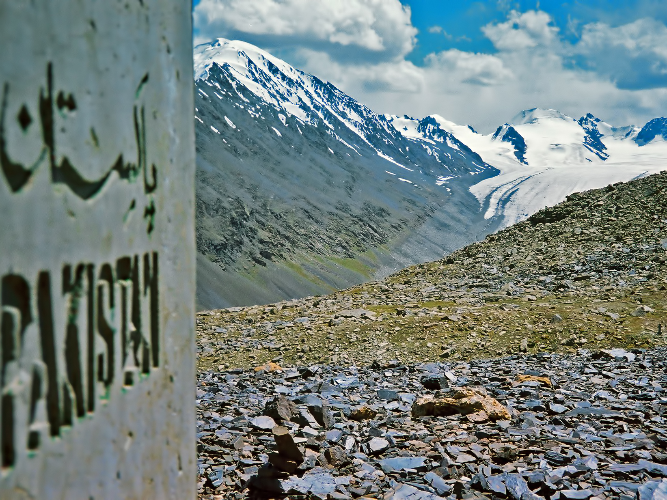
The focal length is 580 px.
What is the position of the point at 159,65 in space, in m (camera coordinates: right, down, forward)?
(-0.50, -0.53, 1.68)

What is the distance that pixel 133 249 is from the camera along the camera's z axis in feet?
5.30

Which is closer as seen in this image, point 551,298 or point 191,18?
point 191,18

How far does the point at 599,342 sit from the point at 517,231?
42.1ft

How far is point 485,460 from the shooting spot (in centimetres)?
482

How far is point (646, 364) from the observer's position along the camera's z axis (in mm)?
9563

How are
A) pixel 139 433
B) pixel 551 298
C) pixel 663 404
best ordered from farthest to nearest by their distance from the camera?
1. pixel 551 298
2. pixel 663 404
3. pixel 139 433

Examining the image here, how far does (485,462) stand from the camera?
473 cm

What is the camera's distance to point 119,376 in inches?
62.3

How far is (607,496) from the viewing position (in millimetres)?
4076

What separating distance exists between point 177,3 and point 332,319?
1302 cm

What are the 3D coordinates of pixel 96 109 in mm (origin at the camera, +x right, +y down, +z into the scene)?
(-600, -355, 1467)

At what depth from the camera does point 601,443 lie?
5.31 metres

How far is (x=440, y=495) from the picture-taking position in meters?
4.17

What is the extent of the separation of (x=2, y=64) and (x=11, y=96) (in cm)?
7

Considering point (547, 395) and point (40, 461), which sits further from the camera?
point (547, 395)

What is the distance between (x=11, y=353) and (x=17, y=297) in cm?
13

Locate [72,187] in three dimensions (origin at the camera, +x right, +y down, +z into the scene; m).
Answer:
(-0.64, -0.15, 1.42)

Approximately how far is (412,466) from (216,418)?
2787 millimetres

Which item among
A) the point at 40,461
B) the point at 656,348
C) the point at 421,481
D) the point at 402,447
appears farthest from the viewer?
the point at 656,348

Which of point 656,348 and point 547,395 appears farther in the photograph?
point 656,348

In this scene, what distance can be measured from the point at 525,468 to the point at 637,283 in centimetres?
1384

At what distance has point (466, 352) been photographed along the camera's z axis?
38.4ft
